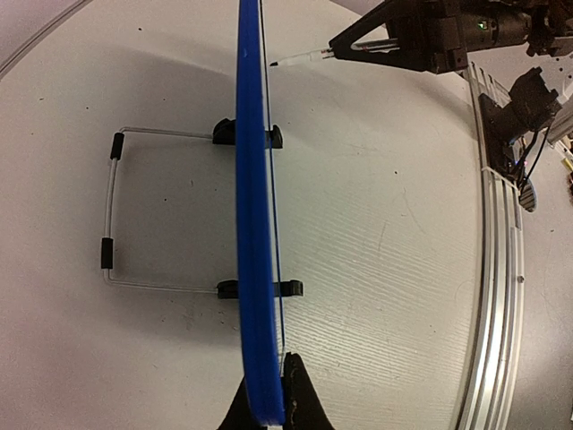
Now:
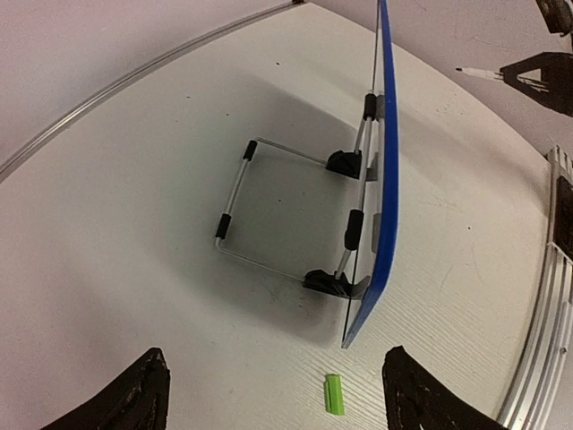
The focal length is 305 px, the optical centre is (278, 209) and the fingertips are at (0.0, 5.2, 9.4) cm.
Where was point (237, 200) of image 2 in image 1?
[116, 213]
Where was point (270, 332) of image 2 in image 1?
[199, 361]
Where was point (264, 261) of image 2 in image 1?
[166, 281]
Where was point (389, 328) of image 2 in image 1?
[332, 313]
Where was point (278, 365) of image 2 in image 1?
[221, 392]
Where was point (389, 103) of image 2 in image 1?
[244, 57]
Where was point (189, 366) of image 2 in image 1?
[126, 422]
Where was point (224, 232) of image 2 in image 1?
[110, 261]
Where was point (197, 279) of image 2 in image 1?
[97, 326]
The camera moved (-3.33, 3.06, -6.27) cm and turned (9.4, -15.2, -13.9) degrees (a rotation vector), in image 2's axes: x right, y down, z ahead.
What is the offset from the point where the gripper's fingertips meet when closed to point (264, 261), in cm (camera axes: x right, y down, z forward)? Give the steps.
In image 1: (166, 281)
Lens distortion: small
Without the rotation = (166, 281) rotated by (-9.4, 15.2, 13.9) degrees = (229, 310)
Parallax in y = 310 − 261 = 49 px
Pixels from centre = 310 − 209 = 101 px
Depth = (focal length × move down − pixels from centre × move ahead) ÷ parallax = (305 × 3.06 − 101 × (-6.27)) ÷ 49 = (933.3 − (-633.27)) ÷ 49 = 1566.57 ÷ 49 = 32.0 cm
Right of the camera = (x − centre x) × depth ÷ focal length = (264 − 278) × 32.0 ÷ 305 = -1.5 cm
Down from the camera = (y − centre y) × depth ÷ focal length = (261 − 209) × 32.0 ÷ 305 = 5.5 cm
From the fingertips = (right, down, depth) − fingertips = (-1.5, 5.5, 32.0) − (0.0, 5.2, 9.4) = (-1.5, 0.3, 22.6) cm
Between the fingers? no
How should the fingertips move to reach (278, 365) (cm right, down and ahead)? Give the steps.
In image 1: (221, 392)
Lens distortion: too large to triangulate
Estimated depth ≈ 26.5 cm
Right of the camera ≈ 0.0 cm
Down from the camera ≈ 14.8 cm
From the fingertips = (right, down, depth) − fingertips = (0.0, 14.8, 26.5) − (0.0, 5.2, 9.4) = (0.0, 9.6, 17.1) cm
Between the fingers? no
